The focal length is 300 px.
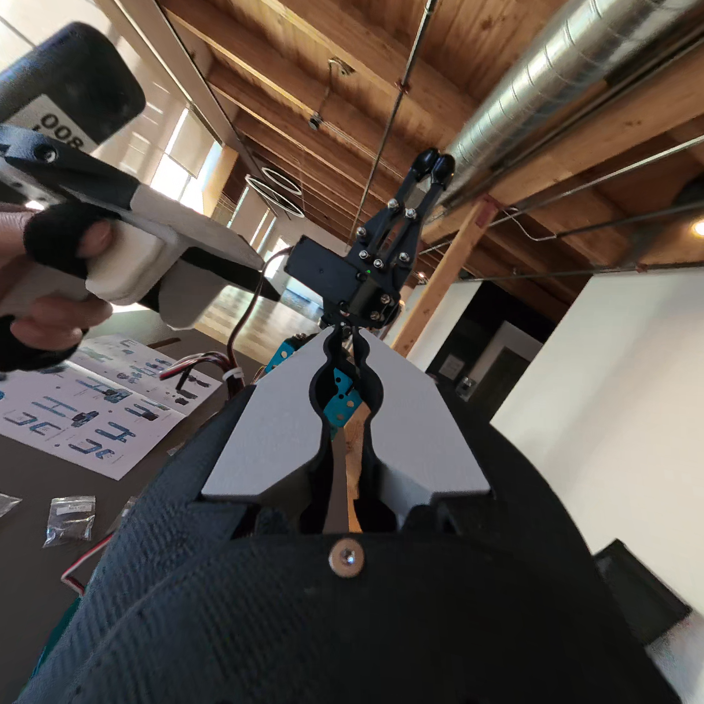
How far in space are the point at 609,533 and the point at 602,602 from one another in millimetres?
2672

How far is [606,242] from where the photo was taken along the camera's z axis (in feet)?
9.24

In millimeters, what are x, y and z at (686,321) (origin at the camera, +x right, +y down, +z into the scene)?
(2361, -219, 2085)

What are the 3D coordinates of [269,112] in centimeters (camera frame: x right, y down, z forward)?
(-128.1, -371.3, 457.6)

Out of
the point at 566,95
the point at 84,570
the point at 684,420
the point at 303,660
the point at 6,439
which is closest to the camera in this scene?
the point at 303,660

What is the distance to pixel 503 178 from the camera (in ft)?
8.12

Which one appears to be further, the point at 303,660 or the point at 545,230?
the point at 545,230

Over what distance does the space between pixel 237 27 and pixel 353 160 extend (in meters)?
2.05

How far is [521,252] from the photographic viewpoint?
4.06m

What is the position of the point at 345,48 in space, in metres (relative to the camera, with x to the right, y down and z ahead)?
(-0.056, -2.487, 2.424)

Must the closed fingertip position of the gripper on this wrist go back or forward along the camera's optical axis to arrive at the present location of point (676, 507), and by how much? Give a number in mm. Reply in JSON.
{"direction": "forward", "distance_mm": 1512}

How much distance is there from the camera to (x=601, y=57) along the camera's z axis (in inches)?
46.31

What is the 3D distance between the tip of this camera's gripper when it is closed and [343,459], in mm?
696

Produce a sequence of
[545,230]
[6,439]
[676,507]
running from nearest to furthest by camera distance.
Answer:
[6,439]
[676,507]
[545,230]

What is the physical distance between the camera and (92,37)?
165mm

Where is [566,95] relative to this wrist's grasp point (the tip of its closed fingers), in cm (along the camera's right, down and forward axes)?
(101.8, -120.3, 124.8)

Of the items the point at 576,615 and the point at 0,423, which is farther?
the point at 0,423

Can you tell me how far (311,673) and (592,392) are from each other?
10.271 feet

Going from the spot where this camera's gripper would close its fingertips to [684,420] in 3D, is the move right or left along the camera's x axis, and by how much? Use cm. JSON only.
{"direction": "right", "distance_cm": 205.6}

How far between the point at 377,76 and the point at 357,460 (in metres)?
3.54

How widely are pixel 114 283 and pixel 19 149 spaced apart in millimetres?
65

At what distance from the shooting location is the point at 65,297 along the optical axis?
0.16 metres

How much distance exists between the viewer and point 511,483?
6.6 cm

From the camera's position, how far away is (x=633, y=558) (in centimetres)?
169.1

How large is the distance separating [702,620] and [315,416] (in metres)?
2.48

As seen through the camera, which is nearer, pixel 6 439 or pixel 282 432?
pixel 282 432

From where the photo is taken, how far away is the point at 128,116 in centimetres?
19.8
